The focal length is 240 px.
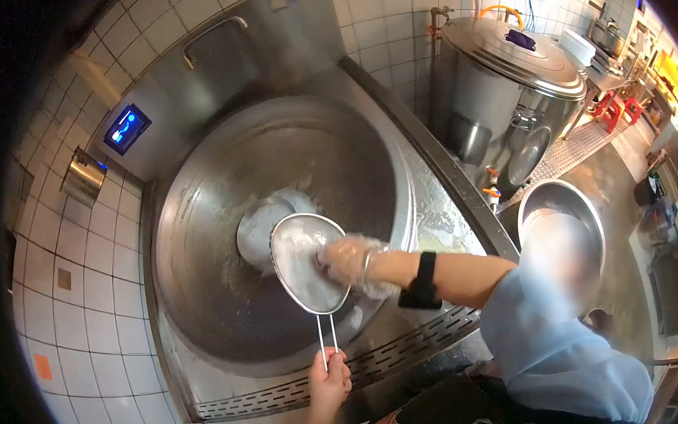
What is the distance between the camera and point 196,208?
32.26 inches

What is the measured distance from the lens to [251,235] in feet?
2.64

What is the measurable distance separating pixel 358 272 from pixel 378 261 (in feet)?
0.12

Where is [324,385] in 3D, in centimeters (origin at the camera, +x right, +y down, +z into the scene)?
(-2.7, 24.5, 27.4)

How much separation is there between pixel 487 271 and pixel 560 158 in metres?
1.77

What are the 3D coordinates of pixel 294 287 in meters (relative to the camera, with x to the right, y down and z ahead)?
(-0.075, 0.123, 0.373)

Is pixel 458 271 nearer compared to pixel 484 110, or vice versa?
pixel 458 271

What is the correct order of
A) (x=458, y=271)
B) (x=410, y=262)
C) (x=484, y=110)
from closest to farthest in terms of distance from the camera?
(x=458, y=271)
(x=410, y=262)
(x=484, y=110)

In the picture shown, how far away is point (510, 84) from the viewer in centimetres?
57.0

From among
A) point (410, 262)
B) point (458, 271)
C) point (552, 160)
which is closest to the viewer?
point (458, 271)

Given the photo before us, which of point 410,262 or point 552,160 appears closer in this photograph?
point 410,262

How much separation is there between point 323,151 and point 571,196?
135.4cm

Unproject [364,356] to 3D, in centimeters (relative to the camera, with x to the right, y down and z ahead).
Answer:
(5.1, 31.6, 45.0)

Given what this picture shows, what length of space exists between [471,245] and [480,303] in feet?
0.91

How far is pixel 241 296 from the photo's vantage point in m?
0.71

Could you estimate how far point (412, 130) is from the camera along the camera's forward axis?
24.45 inches

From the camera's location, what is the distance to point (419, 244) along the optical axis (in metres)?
0.52

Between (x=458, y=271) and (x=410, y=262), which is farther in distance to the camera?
(x=410, y=262)

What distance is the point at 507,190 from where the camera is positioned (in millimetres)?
1032

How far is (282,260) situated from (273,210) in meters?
0.46

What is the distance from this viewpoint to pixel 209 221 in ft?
2.73

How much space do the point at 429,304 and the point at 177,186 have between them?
3.043 ft

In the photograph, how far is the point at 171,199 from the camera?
29.47 inches
